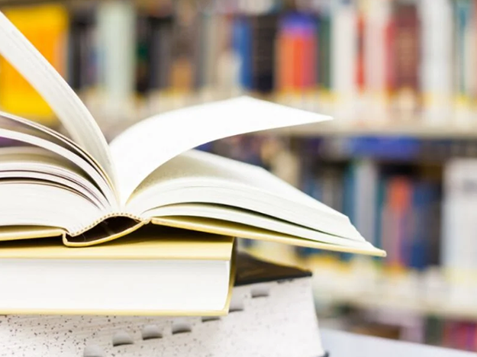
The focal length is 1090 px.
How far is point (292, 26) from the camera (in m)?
2.28
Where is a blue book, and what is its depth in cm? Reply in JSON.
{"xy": [420, 226], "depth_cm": 217.9}
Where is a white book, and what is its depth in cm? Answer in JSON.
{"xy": [436, 47], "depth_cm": 213.6}
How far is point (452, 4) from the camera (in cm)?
212.0
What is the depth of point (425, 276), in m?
2.16
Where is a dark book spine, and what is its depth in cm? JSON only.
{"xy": [407, 49], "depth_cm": 216.9}
